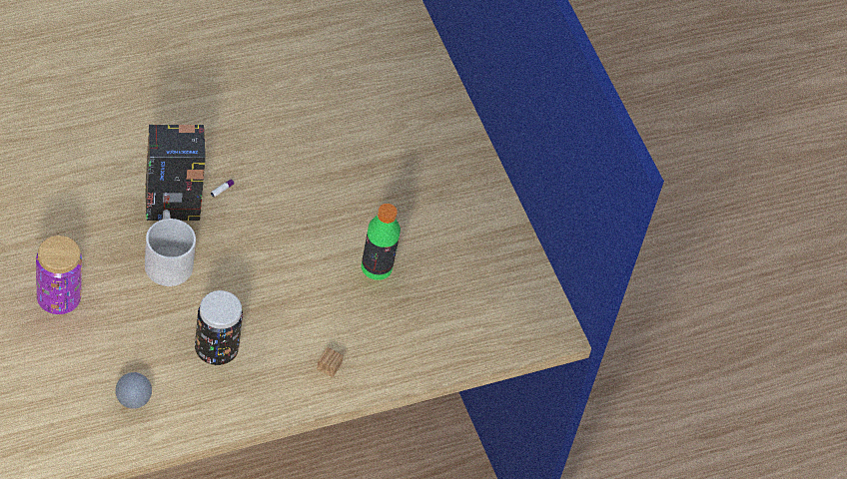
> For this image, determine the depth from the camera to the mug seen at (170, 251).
389 cm
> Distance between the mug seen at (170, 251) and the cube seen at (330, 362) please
34 cm
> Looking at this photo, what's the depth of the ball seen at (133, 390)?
367 cm
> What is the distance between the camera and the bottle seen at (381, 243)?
383 cm
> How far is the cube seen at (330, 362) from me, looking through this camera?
377 cm
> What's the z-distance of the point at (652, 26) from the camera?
522 cm
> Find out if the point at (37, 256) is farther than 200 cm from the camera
yes
